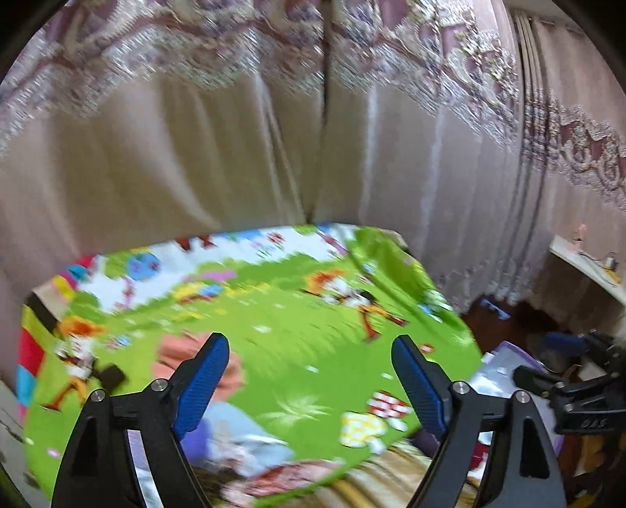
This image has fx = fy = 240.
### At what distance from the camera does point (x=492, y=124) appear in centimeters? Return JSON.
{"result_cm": 69.8}

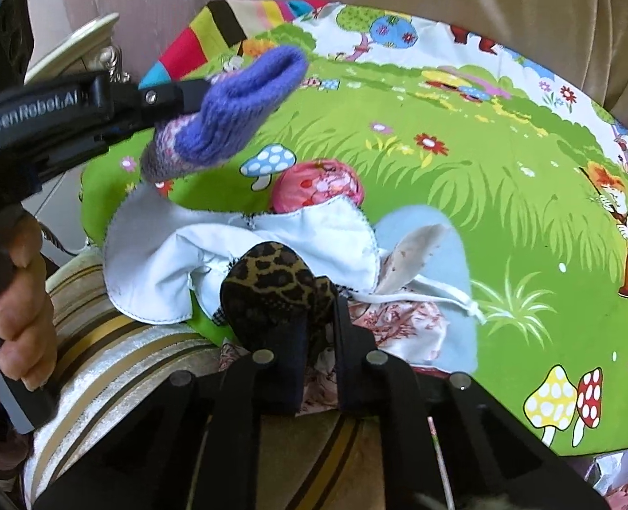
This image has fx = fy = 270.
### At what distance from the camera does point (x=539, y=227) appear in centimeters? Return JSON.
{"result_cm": 19.8}

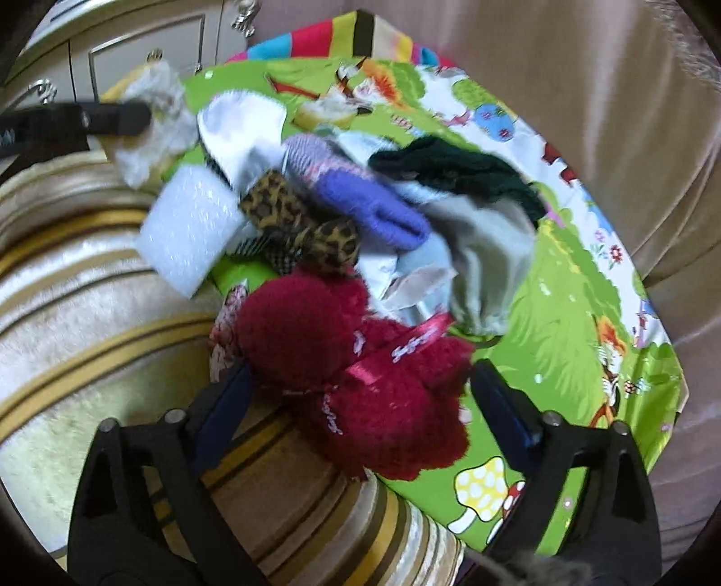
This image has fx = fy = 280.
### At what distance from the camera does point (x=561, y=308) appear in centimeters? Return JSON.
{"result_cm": 29.6}

